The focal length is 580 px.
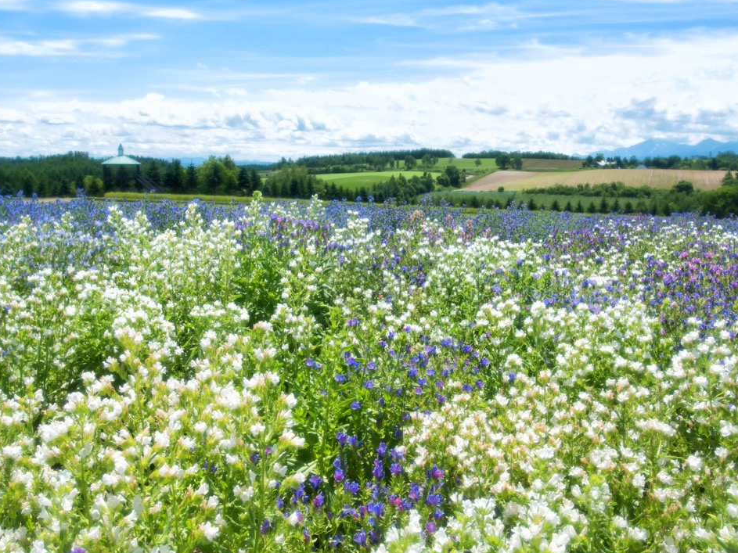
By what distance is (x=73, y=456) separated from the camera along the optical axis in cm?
283

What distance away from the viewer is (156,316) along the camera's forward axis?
5.47m

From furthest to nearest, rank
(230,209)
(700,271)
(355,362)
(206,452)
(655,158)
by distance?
1. (655,158)
2. (230,209)
3. (700,271)
4. (355,362)
5. (206,452)

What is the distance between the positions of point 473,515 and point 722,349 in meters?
2.83

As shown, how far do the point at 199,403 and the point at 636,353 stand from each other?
12.2ft

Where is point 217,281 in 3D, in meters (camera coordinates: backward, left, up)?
(-7.17, 1.86, -0.06)

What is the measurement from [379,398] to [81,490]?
2.43 m

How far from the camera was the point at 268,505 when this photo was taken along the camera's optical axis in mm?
2991

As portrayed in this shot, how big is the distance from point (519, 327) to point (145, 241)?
557cm

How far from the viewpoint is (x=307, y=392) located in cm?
456

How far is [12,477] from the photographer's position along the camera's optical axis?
278 cm

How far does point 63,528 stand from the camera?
2453 millimetres

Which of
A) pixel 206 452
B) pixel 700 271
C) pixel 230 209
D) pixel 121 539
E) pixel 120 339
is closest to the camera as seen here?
pixel 121 539

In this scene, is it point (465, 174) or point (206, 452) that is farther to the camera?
point (465, 174)

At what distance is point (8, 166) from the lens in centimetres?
6108

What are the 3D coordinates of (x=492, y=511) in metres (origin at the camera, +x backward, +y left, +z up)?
(-2.86, -0.61, -1.15)

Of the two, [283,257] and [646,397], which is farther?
[283,257]

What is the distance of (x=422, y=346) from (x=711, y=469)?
93.6 inches

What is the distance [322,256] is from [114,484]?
598cm

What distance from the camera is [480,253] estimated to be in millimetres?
8322

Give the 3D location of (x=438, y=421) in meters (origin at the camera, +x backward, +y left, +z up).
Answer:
(-4.02, -0.48, -1.00)

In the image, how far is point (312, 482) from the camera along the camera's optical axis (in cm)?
344

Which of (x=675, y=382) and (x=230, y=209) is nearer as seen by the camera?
(x=675, y=382)
